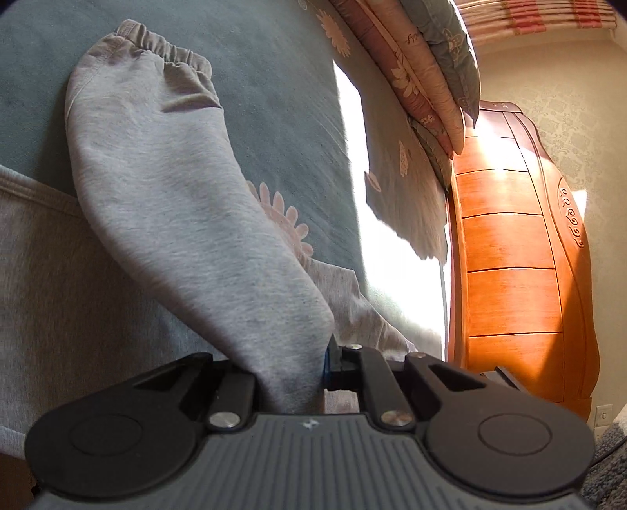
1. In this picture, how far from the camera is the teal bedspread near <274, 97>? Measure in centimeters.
35.5 centimetres
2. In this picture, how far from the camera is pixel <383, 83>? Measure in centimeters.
79.7 centimetres
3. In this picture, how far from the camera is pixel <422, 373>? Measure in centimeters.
7.9 centimetres
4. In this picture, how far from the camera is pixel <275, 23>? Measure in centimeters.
37.3 centimetres
